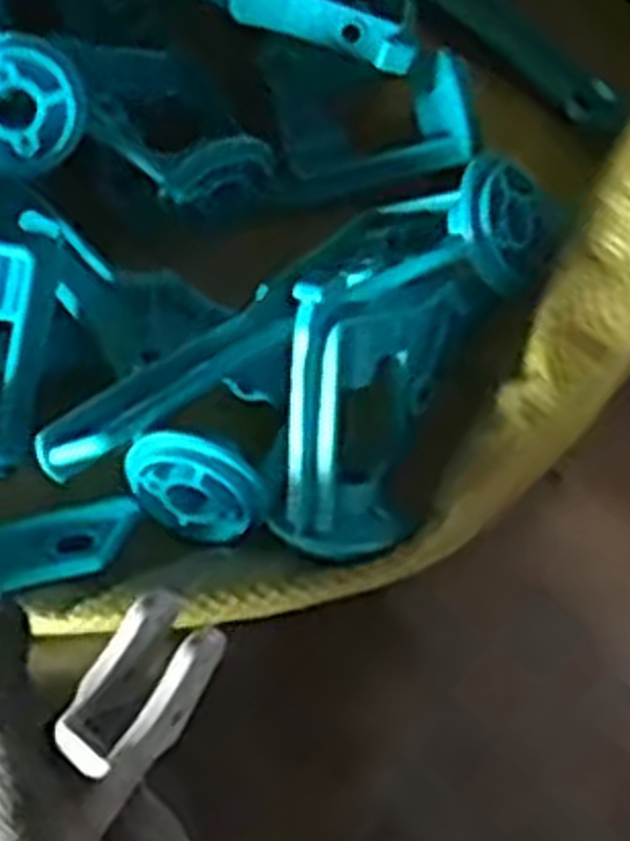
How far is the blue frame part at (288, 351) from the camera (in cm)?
39.2
